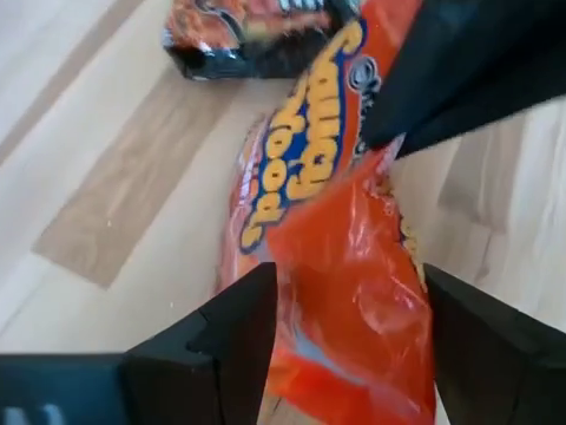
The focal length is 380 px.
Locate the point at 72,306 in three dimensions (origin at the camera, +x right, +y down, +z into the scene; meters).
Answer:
(-0.100, 0.045, 0.187)

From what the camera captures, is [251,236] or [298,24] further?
[298,24]

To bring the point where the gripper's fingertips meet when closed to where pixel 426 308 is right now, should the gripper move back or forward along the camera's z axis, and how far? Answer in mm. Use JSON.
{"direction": "back", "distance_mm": 21}

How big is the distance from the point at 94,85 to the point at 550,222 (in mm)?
273

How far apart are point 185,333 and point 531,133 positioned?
0.782 ft

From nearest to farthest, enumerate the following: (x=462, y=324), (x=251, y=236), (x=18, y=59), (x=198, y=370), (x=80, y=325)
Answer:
(x=198, y=370) < (x=462, y=324) < (x=251, y=236) < (x=80, y=325) < (x=18, y=59)

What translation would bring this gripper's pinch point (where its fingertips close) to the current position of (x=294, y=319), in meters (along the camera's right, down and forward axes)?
(-0.015, 0.012, 0.003)

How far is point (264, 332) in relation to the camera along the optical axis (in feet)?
0.28

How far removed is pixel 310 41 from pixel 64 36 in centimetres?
15.5

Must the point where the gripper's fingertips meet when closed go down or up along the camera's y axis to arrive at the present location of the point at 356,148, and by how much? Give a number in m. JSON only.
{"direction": "up", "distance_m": 0.038}

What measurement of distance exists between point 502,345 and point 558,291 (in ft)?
0.55

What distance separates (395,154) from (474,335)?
0.05m

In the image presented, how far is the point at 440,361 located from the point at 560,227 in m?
0.17

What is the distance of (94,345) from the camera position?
181 millimetres

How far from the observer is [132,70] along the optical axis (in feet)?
0.77

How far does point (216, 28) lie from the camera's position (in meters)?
0.20

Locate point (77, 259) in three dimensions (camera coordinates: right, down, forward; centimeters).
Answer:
(-10.1, 2.3, 19.5)

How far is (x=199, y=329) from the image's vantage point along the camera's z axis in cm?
6.7

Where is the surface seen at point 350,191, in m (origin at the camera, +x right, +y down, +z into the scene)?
(0.019, -0.006, 0.103)

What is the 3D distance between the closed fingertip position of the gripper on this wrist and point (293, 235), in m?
0.02

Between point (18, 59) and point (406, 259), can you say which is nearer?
point (406, 259)

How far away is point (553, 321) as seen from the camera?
182mm

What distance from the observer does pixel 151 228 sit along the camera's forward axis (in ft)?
0.66

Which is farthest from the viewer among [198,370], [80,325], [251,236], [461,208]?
[461,208]

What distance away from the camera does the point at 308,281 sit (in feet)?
0.35

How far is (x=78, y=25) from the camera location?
0.24 meters

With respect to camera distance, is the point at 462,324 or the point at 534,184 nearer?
the point at 462,324
